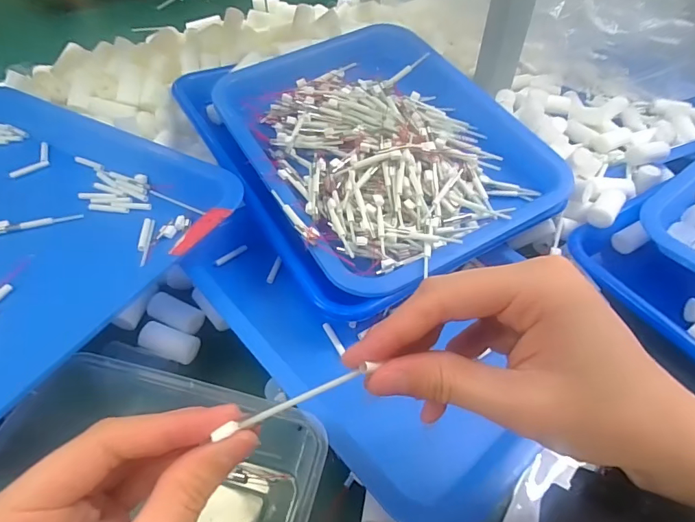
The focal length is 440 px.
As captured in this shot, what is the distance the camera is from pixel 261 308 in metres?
0.35

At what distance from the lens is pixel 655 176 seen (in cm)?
41.0

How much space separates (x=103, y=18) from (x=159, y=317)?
2.883 ft

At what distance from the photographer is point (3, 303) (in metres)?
0.28

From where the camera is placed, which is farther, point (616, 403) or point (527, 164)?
point (527, 164)

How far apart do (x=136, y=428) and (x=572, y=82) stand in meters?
0.64

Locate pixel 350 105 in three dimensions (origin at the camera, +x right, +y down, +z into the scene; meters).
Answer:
(0.003, -0.138, 0.389)

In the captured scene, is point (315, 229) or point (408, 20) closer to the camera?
point (315, 229)

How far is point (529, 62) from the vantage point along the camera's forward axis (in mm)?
559

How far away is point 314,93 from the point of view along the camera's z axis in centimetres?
39.5

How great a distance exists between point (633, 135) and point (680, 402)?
0.43 metres

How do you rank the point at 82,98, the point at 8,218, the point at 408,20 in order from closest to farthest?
1. the point at 8,218
2. the point at 82,98
3. the point at 408,20

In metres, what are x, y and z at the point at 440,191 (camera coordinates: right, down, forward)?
(0.073, -0.055, 0.346)

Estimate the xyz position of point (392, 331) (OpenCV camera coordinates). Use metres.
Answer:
(0.017, 0.026, 0.163)

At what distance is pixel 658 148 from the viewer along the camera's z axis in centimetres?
42.8

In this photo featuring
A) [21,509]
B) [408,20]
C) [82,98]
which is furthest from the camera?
[408,20]

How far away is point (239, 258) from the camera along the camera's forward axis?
1.221 feet

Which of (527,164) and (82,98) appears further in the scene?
(82,98)

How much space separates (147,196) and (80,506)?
0.834ft

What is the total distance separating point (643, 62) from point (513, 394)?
54.4cm

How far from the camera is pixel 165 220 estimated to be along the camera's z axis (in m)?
0.34

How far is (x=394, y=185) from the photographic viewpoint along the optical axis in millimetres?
340

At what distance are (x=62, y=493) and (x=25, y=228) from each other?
0.865 ft
